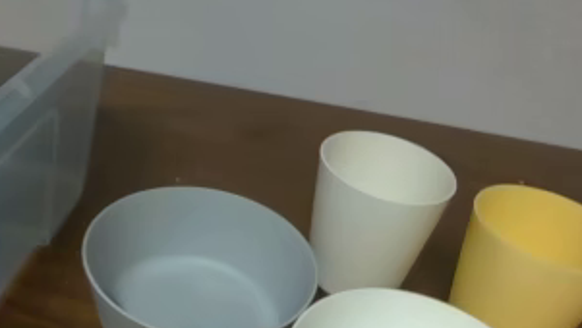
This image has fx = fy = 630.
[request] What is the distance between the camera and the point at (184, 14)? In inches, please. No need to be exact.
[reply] 23 in
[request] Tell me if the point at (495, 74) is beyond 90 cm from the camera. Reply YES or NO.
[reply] NO
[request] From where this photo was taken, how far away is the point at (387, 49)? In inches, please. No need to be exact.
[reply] 24 in
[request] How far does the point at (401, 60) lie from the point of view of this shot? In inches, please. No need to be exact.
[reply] 24 in
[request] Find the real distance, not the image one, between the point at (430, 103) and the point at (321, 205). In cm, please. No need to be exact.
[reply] 30 cm
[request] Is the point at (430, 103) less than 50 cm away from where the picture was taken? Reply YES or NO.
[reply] NO
